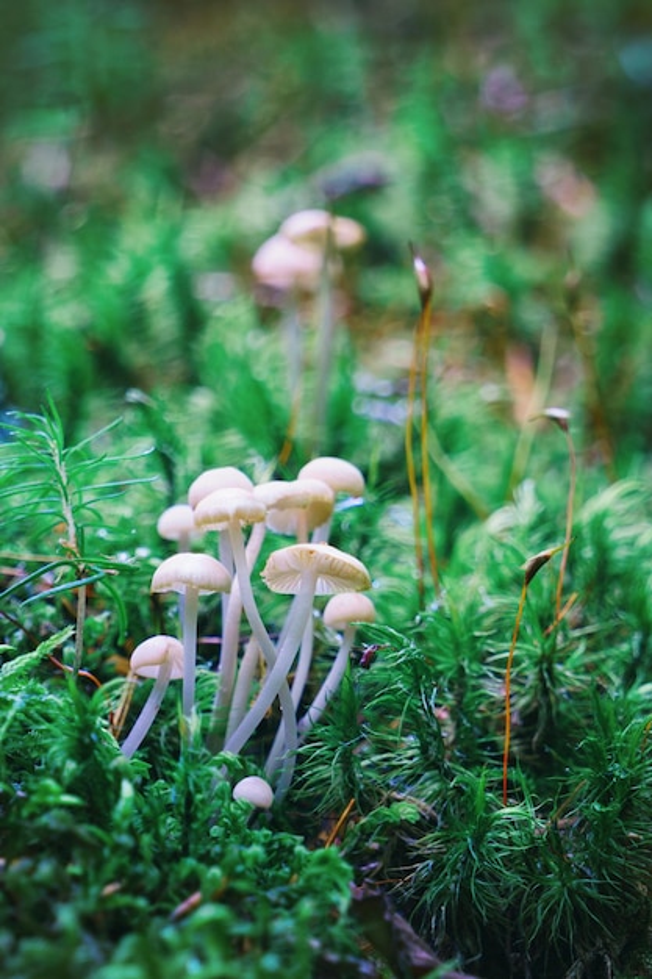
does the white mushroom stem seen at (x=261, y=643) exceed 4 inches in distance from the camera
yes
What distance is the pale mushroom cap seen at (x=316, y=563) from the camera at?
6.3 inches
Please tell me the depth of the mushroom seen at (x=230, y=524) as seen from the camera.
6.4 inches
Less than 4 inches between the lens and the small mushroom seen at (x=304, y=585)?
no
checking depth order, the point at (x=230, y=505) or the point at (x=490, y=638) nearer the camera?
the point at (x=230, y=505)
Find the distance between the mushroom seen at (x=230, y=524) and the pale mushroom cap seen at (x=316, y=563).
0.5 inches
Check which of the point at (x=347, y=723) and the point at (x=471, y=548) is farther from the camera.
the point at (x=471, y=548)
